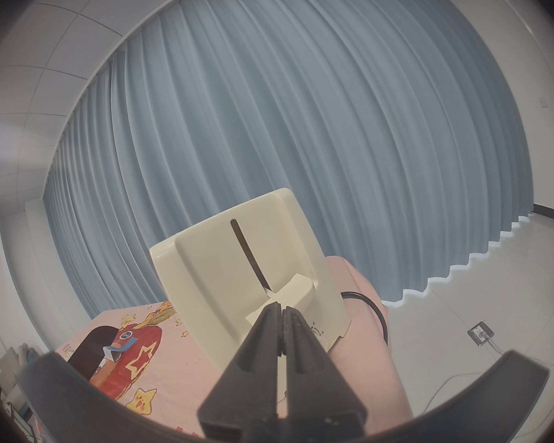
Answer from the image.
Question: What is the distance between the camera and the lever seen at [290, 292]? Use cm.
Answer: approximately 10.8 centimetres

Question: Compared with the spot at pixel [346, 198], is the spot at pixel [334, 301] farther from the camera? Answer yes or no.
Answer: no

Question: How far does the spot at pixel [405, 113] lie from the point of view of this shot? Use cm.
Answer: approximately 61.2 centimetres

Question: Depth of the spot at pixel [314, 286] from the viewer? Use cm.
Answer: approximately 12.6 centimetres

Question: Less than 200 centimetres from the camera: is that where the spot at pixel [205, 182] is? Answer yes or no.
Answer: yes

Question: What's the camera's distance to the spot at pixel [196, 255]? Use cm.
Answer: approximately 8.8 centimetres

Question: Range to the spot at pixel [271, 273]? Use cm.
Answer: approximately 11.4 centimetres

